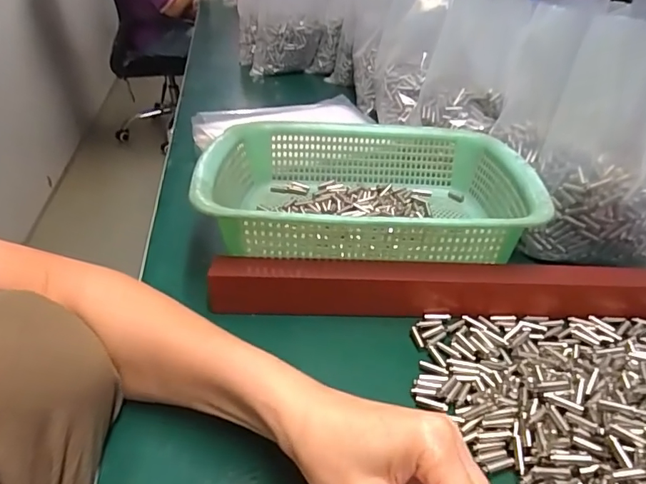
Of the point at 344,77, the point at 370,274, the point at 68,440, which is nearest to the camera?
the point at 68,440

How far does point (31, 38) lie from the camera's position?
2.389m

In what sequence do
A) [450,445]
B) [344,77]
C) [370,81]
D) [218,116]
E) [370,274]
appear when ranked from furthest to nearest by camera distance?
[344,77] > [370,81] > [218,116] > [370,274] > [450,445]

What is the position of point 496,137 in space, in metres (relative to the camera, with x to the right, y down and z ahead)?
(0.195, -0.117, 0.509)

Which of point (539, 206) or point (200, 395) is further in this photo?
point (539, 206)

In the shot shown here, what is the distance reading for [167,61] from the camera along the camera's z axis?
223.2 centimetres

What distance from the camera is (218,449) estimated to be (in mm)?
284

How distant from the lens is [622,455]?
0.234 meters

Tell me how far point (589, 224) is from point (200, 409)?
1.131ft

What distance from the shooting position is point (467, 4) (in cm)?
62.6

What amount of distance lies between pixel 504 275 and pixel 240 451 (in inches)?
8.99

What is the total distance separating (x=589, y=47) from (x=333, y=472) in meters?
0.442

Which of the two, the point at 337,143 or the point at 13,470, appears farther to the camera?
the point at 337,143

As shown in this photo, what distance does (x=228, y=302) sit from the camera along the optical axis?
1.218 ft

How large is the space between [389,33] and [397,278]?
1.734 ft

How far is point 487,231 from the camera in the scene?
1.181ft

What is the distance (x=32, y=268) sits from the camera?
311 mm

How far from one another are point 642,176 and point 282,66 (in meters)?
0.747

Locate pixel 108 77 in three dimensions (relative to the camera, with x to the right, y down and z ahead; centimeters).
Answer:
(-99.9, -77.7, 234.0)

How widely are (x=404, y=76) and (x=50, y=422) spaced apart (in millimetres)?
613

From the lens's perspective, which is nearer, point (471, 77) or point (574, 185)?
point (574, 185)

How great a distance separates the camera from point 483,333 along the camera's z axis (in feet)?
1.144

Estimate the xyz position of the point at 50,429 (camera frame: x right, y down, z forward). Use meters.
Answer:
(-0.120, 0.083, 0.224)
